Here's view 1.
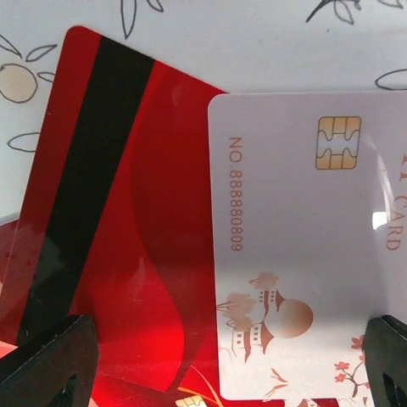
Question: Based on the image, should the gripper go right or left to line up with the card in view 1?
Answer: Right.

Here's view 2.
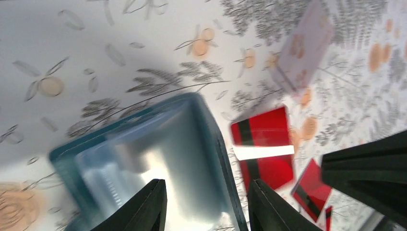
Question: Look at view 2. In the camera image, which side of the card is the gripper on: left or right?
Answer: Left.

